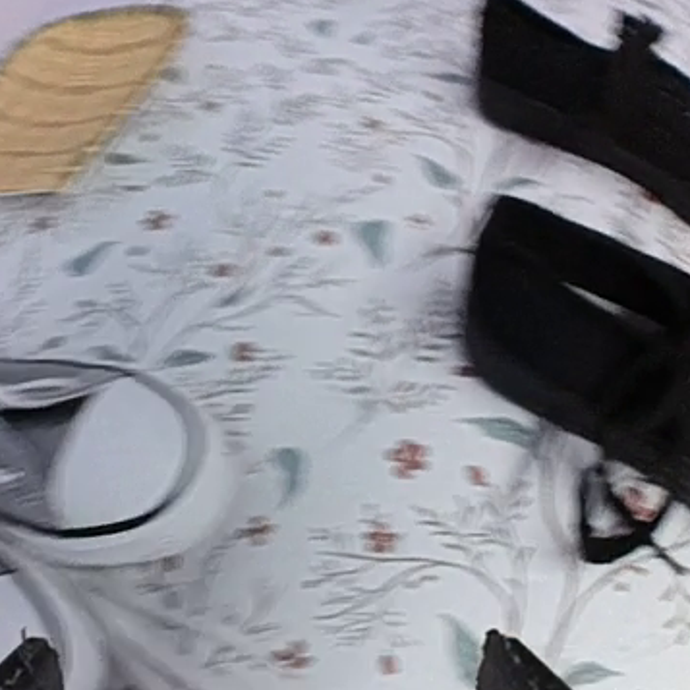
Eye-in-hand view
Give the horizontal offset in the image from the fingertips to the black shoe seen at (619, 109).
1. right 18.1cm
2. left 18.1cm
1
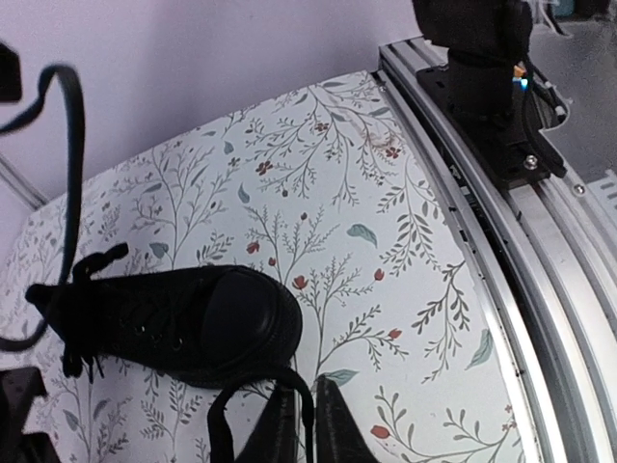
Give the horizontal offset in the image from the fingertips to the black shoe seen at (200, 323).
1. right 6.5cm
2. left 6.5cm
2
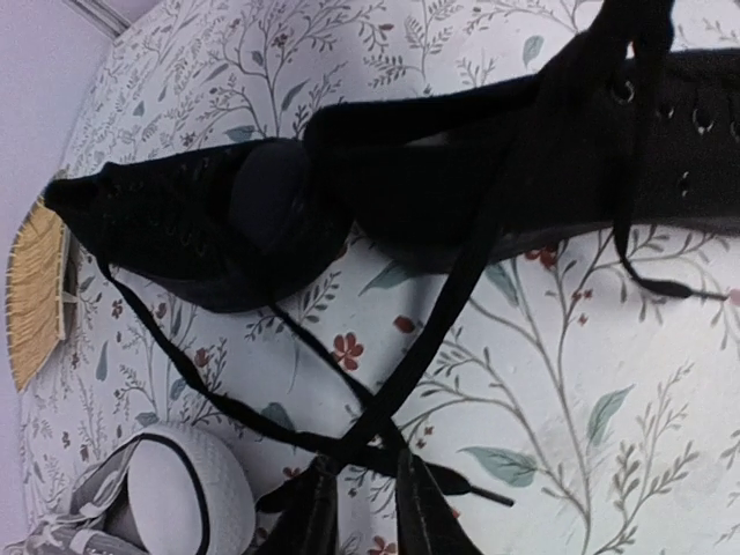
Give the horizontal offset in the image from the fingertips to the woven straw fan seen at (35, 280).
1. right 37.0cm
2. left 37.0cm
2
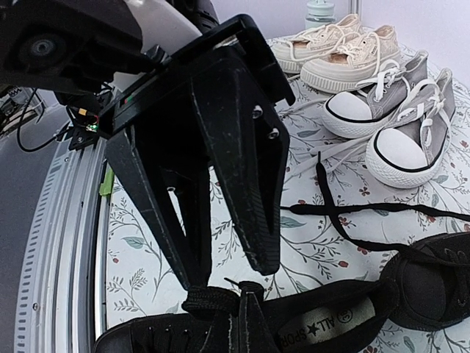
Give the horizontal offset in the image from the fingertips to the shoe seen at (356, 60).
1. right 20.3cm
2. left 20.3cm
1
